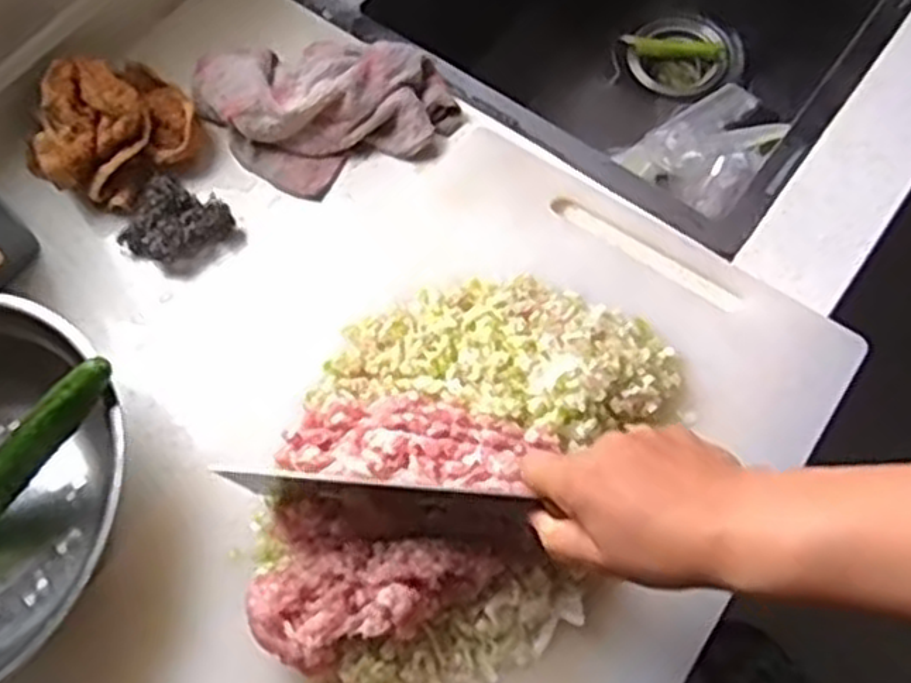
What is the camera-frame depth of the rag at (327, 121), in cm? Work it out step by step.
Edges: (200, 114), (449, 86)
Physical size across the line of sight ~ 20.4 cm
Size in pixels = sqrt((449 - 200)**2 + (114 - 86)**2) = 251 px
Focal length ~ 930 px
Depth = focal length * physical size / size in pixels = 930 * 20.4 / 251 = 75.6 cm
